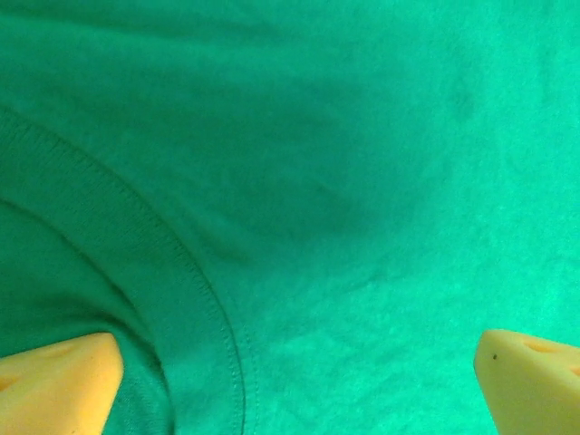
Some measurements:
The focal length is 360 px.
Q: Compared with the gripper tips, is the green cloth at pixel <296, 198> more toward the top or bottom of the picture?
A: top
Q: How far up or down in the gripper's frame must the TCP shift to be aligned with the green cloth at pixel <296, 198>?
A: 29 millimeters up
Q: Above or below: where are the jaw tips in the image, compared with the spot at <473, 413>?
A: above
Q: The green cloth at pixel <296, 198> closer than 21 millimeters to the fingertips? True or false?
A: false
